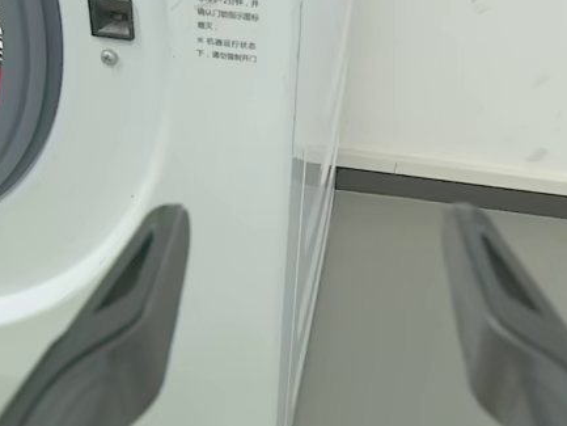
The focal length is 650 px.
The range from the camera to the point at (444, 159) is 999 millimeters.
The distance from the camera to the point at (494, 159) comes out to 982 millimeters.
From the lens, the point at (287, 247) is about 375 millimeters away.
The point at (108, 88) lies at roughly 352 millimeters from the camera.
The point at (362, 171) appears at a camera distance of 1042 millimeters.
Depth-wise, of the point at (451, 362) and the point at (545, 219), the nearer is the point at (451, 362).
